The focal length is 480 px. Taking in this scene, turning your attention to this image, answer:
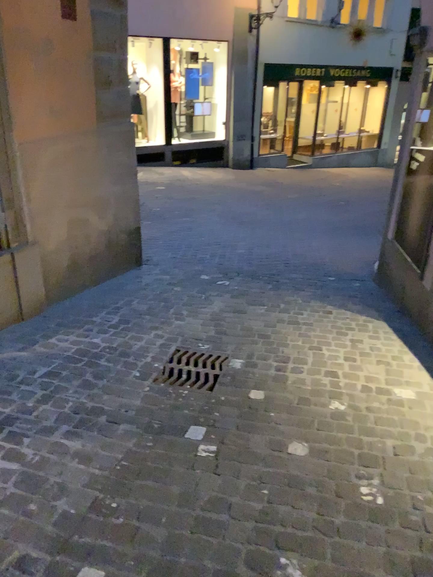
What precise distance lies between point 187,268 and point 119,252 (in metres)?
0.71

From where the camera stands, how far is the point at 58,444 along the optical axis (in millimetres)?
2100

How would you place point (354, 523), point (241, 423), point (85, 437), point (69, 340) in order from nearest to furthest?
point (354, 523), point (85, 437), point (241, 423), point (69, 340)

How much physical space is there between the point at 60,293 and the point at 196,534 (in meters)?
2.42

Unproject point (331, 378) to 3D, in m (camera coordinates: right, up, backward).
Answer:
(0.68, -0.56, -2.78)

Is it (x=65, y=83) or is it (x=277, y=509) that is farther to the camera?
(x=65, y=83)

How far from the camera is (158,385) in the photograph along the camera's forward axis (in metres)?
2.70

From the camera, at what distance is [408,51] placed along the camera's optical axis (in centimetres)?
398

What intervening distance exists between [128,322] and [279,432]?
1552 millimetres

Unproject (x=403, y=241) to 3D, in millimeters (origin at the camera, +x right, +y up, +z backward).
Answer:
(1633, 356, -4145)

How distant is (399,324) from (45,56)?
123 inches

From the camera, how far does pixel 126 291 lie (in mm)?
4074

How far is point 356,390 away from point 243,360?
0.71 m

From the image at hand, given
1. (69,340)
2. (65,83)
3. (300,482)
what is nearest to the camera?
(300,482)

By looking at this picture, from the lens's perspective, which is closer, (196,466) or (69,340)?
(196,466)

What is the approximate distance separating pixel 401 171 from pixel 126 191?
2492 millimetres

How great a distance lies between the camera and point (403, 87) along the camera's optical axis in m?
4.17

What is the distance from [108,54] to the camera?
12.3 ft

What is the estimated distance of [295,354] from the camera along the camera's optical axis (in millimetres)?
3088

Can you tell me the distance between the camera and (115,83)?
3916 millimetres

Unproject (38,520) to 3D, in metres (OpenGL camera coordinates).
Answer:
(-0.63, -0.85, -1.70)

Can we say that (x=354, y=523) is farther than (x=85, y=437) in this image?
No

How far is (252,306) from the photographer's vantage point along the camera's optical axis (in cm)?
388
